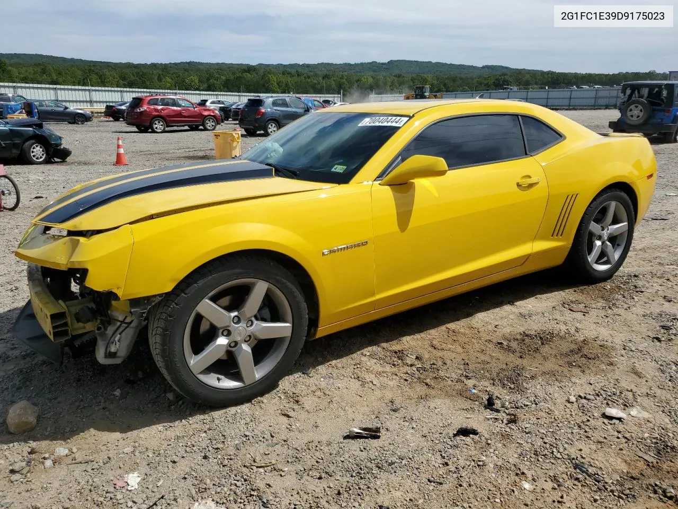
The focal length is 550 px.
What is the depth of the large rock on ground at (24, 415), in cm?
280.3
